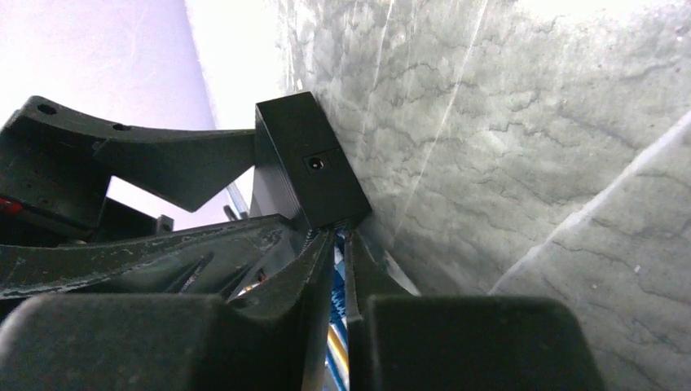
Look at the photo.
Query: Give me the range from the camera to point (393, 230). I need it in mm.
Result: It's about 138 mm away.
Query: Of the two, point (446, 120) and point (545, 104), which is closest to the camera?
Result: The closer one is point (545, 104).
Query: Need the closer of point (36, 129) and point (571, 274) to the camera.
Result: It looks like point (571, 274) is nearer.
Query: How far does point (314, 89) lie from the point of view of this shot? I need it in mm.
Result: 170 mm, roughly.
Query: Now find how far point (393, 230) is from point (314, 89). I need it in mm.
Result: It's about 80 mm.
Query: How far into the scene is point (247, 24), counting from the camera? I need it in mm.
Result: 248 mm, roughly.
